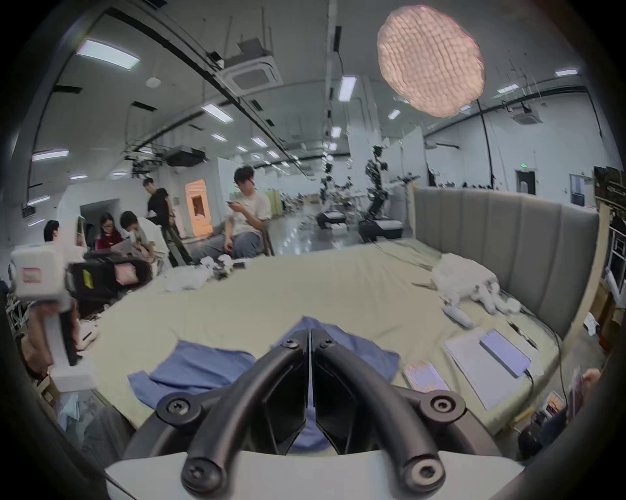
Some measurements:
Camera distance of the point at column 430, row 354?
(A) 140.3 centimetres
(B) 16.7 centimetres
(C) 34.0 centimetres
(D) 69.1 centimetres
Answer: C
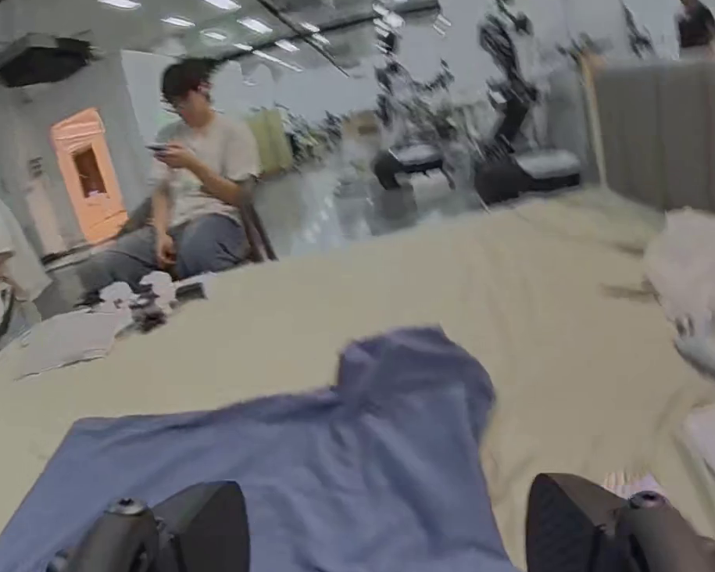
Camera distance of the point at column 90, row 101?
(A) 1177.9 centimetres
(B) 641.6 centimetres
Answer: B
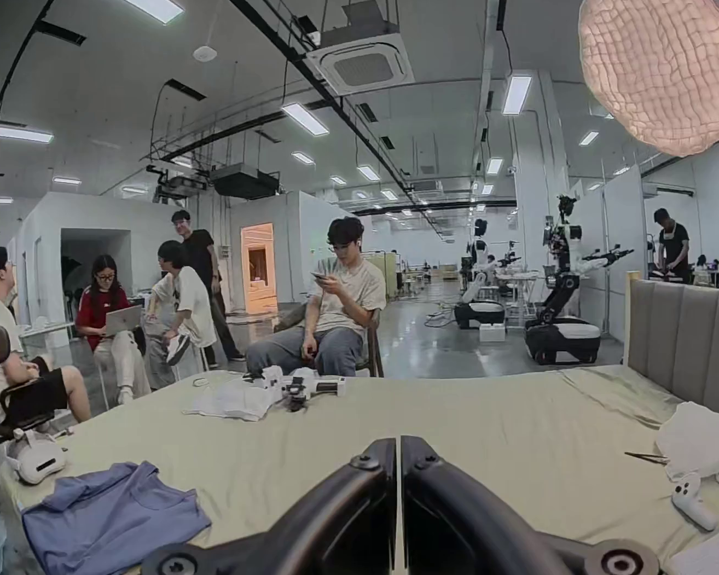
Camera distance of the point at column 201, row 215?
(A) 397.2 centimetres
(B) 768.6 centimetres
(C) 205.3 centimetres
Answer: B
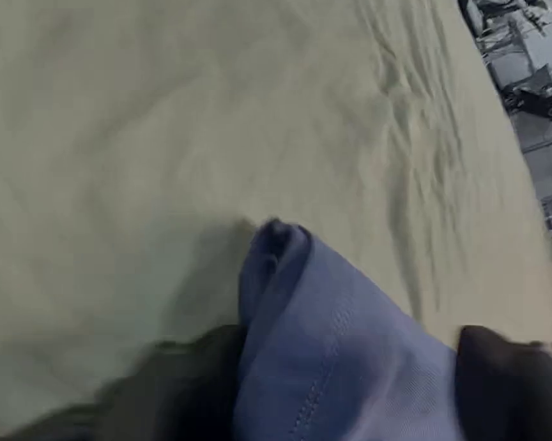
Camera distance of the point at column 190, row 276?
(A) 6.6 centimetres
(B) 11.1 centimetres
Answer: B
